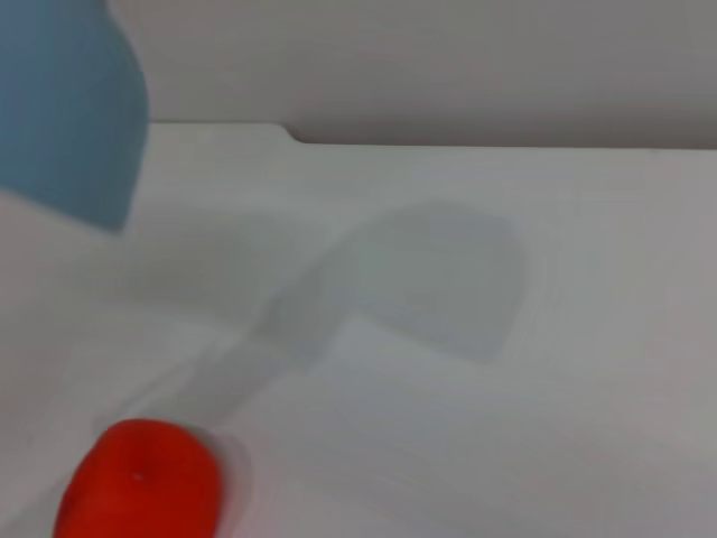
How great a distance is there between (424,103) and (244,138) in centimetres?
17.2

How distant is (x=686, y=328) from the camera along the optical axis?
0.994ft

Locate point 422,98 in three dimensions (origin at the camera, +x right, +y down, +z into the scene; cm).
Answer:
(4.1, -12.5, 49.0)

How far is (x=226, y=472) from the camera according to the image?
357mm

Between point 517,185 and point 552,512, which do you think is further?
point 517,185

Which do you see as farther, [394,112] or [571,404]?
[394,112]

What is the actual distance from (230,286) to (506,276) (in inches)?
7.55

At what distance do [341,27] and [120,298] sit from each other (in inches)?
9.88

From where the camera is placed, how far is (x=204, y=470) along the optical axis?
353mm

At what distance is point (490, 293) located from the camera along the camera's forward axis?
0.364 meters

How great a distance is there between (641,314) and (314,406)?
16.9 centimetres

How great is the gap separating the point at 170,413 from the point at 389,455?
15.0 centimetres

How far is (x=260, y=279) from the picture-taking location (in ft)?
1.477

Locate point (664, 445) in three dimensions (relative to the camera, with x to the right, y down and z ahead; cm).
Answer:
(11.9, 7.0, 27.3)

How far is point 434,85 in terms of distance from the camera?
47.7cm

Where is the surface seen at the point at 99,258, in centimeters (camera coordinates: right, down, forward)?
(-21.5, -1.0, 55.1)

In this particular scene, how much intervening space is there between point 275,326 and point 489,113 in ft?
0.686

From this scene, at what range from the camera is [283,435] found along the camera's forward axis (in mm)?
356

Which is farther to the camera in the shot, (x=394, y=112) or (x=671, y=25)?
(x=394, y=112)

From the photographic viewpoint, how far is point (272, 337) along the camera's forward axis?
41.0 cm

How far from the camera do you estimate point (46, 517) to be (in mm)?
390
